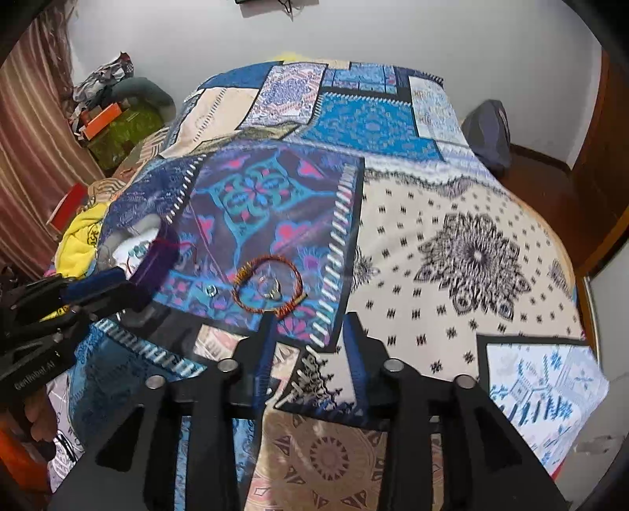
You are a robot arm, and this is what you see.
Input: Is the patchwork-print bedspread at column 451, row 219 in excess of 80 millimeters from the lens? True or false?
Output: True
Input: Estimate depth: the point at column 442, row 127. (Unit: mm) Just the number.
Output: 420
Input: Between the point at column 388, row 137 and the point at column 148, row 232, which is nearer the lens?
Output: point at column 148, row 232
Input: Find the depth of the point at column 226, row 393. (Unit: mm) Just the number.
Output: 66
